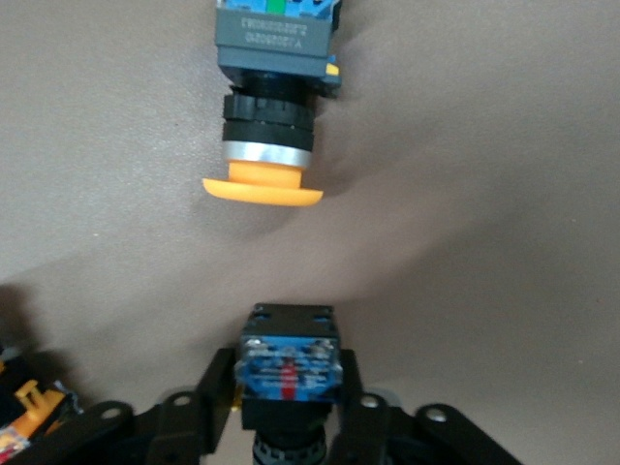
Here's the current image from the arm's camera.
(1) camera to pixel <167, 350> distance pls
Measure in centimetres. No need to be exact. Answer in JSON.
Solution: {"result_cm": 16}
(2) camera to pixel <358, 107> distance pls
Measure in centimetres. No need to be exact. Answer in JSON.
Solution: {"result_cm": 14}
(3) camera to pixel <257, 284> distance pls
Measure in centimetres. No need to be exact. Answer in JSON.
Solution: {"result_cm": 15}
(4) camera to pixel <121, 341> distance pls
Measure in centimetres. No need to be exact. Answer in JSON.
Solution: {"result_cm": 16}
